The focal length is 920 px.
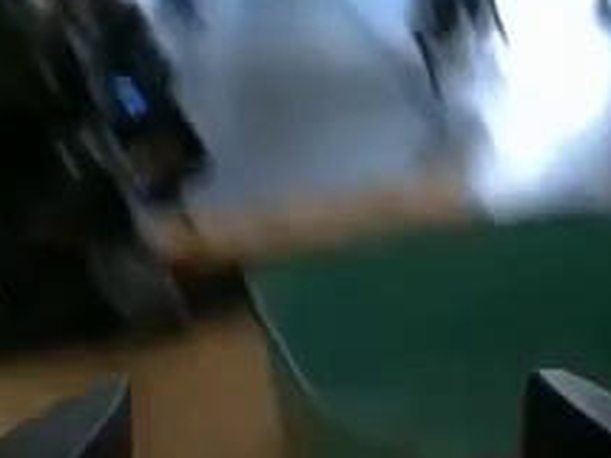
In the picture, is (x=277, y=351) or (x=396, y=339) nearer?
(x=277, y=351)

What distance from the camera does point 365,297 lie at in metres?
0.64

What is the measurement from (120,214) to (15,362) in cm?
13.9

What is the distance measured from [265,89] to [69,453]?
354.0 centimetres

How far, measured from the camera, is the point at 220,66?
3.79 m

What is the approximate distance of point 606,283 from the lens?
2.162 feet

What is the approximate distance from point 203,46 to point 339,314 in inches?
137.28

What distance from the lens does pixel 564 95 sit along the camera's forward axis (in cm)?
354.2

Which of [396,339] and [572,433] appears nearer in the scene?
[572,433]

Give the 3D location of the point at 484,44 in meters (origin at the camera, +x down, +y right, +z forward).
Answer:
(-0.778, 0.752, 3.988)

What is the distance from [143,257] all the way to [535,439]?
659 millimetres

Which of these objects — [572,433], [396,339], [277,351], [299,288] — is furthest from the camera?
[396,339]

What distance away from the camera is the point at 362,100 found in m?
3.48

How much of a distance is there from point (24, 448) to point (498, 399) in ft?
1.96

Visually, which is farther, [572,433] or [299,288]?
[299,288]

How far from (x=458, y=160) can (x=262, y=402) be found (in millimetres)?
2451

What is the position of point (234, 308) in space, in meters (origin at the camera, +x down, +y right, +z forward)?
(0.066, -0.059, 0.762)

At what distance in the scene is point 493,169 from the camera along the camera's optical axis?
2.98 meters

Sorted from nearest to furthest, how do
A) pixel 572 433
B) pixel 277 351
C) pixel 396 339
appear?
pixel 572 433, pixel 277 351, pixel 396 339

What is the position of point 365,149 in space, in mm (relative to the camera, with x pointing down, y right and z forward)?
(-261, 193, 3087)

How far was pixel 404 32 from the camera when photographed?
4034 millimetres

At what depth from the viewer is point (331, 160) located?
2999mm

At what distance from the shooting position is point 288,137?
316.6 cm
